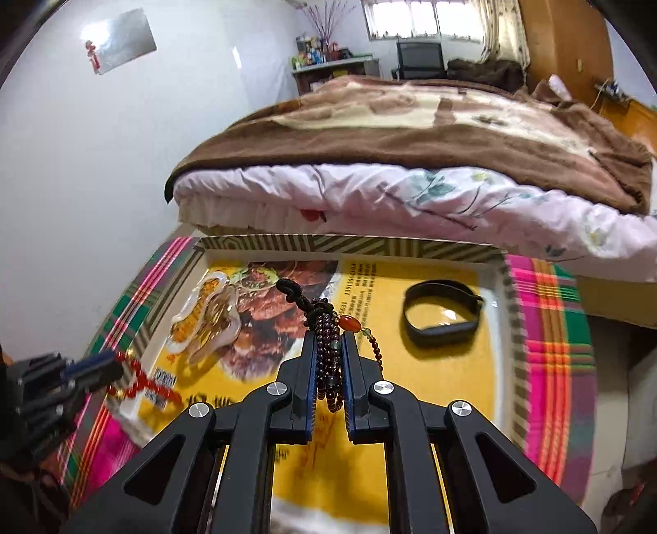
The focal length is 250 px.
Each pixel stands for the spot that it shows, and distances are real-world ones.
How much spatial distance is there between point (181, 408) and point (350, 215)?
43.8 cm

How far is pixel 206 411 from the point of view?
0.064 m

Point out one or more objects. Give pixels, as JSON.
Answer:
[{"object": "dark garnet bead strand", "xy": [327, 357]}]

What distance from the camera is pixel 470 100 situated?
814mm

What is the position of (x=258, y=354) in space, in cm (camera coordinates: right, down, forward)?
(-5.6, 6.5, 19.7)

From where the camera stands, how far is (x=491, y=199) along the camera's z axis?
0.351 meters

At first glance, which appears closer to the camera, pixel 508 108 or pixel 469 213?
pixel 469 213

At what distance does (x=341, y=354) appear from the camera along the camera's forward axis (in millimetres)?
105

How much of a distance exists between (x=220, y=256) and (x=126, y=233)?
3.850 feet

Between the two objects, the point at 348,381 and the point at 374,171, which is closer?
the point at 348,381

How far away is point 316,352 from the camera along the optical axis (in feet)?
0.353

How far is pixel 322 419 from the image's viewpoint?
153mm

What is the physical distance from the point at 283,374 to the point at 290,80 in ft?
8.493

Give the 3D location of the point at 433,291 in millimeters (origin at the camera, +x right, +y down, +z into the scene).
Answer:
(87, 13, 193)

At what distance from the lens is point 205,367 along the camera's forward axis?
0.648 feet

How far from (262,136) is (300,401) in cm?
79.5

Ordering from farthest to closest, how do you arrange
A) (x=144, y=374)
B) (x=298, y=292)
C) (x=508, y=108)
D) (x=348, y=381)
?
1. (x=508, y=108)
2. (x=144, y=374)
3. (x=298, y=292)
4. (x=348, y=381)

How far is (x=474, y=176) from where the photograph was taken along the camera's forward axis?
0.385 m
